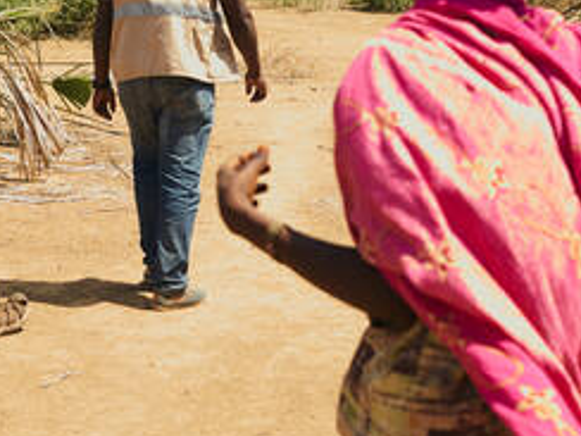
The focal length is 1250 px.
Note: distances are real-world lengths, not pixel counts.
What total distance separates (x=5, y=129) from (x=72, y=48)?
18.0 feet

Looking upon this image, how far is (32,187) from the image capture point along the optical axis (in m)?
7.17

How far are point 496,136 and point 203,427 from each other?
101 inches

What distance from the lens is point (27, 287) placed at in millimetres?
5495

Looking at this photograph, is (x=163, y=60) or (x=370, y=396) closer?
(x=370, y=396)

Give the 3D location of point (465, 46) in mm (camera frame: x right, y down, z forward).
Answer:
(241, -238, 1749)

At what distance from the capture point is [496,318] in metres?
1.61

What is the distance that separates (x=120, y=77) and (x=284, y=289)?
1.20 metres

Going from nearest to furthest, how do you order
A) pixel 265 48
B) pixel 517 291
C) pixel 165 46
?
pixel 517 291 → pixel 165 46 → pixel 265 48

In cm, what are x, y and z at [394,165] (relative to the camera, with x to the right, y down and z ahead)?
(13, -7, 163)

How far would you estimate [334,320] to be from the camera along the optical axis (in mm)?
5143

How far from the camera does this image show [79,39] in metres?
14.1

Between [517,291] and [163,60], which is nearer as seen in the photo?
[517,291]

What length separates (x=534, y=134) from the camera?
170cm

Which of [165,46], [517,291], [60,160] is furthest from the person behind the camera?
[60,160]

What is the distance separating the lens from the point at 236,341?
16.0 feet

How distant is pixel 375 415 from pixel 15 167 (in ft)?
19.6

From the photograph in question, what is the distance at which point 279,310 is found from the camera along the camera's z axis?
5251 millimetres

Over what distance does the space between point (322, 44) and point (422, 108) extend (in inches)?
509

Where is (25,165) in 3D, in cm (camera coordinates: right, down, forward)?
(-148, -29, 685)

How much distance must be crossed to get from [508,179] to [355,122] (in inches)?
8.3

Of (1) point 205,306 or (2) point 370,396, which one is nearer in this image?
(2) point 370,396

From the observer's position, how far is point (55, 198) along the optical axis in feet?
23.0
